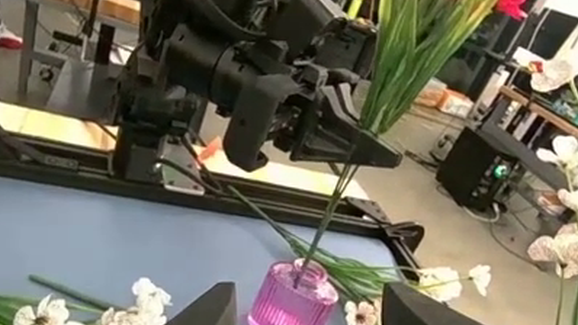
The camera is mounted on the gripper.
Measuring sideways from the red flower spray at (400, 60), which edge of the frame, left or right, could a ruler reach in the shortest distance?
right

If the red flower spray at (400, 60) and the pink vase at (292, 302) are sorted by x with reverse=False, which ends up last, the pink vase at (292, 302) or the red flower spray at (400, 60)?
the red flower spray

